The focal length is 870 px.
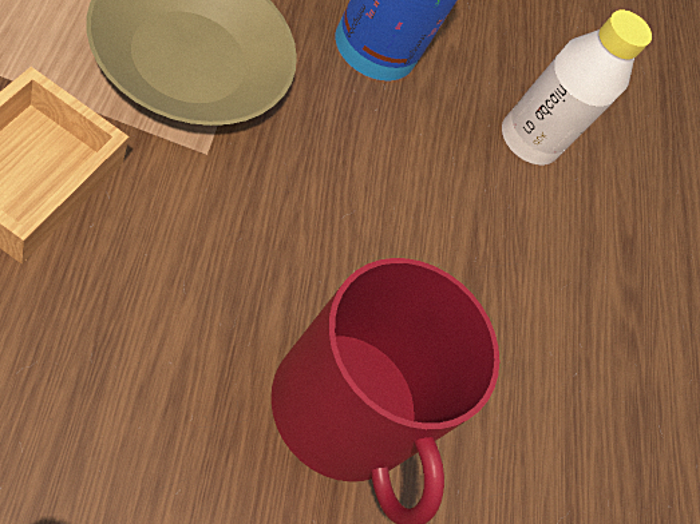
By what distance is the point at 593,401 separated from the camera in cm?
58.7

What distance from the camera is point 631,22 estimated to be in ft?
1.918

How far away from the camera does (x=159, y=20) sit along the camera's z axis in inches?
23.69

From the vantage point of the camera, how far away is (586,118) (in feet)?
2.046

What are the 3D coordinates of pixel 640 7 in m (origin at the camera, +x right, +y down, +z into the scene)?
(0.260, -0.229, 0.809)

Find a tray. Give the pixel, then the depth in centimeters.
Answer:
[22,163], 51.4 centimeters

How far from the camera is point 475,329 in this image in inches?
18.34

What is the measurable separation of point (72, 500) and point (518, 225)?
360 millimetres

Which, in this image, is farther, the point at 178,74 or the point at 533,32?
the point at 533,32

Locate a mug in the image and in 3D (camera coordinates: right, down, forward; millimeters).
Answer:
(399, 365), at (30, 63, 538)

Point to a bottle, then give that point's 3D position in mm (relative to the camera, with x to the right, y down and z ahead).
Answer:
(576, 88), at (152, -117, 603)

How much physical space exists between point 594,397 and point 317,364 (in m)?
0.237

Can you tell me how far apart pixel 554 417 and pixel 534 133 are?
0.208 m

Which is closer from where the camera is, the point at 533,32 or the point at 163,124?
the point at 163,124

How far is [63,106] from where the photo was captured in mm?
519

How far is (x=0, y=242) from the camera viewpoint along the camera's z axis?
0.482 m

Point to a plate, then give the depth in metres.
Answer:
(190, 42), 0.602 metres

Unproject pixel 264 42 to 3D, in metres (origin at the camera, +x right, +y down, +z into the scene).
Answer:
(-0.061, -0.156, 0.615)

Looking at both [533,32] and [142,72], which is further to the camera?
[533,32]

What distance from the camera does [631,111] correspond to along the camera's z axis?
0.737 meters

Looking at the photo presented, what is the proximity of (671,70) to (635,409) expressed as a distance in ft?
1.098
